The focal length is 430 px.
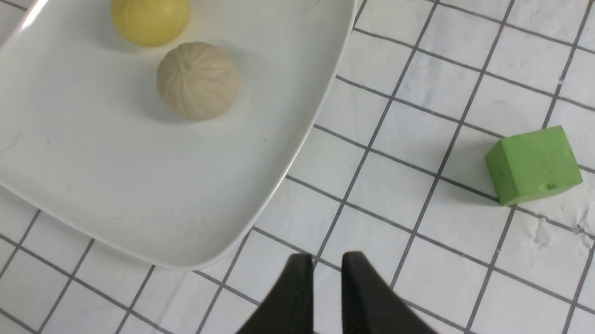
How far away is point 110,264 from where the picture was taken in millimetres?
283

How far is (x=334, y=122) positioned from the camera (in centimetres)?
29.0

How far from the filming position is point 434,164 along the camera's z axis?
0.272 metres

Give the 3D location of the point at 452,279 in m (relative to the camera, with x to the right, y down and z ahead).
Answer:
(0.092, 0.067, 0.251)

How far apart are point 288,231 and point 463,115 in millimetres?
137

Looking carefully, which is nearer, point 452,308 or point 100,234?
point 452,308

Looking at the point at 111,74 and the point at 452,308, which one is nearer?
the point at 452,308

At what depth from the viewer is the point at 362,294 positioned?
90mm

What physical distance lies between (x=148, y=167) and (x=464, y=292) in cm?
21.5

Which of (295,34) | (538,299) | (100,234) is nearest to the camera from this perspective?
(538,299)

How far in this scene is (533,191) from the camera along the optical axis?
0.226 m

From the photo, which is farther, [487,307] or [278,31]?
[278,31]

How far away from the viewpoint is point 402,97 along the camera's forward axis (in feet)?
0.946

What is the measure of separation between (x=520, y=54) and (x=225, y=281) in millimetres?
245

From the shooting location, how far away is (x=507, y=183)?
0.788 ft

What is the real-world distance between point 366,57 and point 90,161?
205 millimetres

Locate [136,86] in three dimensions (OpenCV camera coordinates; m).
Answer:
(-0.115, -0.058, 0.310)

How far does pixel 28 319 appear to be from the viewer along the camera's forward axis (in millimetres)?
280

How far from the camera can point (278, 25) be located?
0.308 metres

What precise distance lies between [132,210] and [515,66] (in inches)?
10.67

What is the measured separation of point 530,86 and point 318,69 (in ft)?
0.456

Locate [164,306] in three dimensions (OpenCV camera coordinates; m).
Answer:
(-0.083, 0.088, 0.270)

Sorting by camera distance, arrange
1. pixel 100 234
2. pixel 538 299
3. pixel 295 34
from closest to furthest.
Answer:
pixel 538 299 → pixel 100 234 → pixel 295 34
